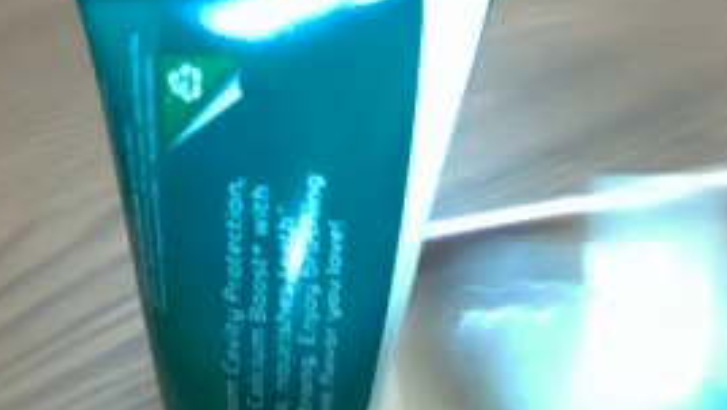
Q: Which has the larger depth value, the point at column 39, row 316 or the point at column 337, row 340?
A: point at column 39, row 316
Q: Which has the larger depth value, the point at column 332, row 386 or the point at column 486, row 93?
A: point at column 486, row 93
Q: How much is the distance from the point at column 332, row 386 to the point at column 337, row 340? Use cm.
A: 0.4
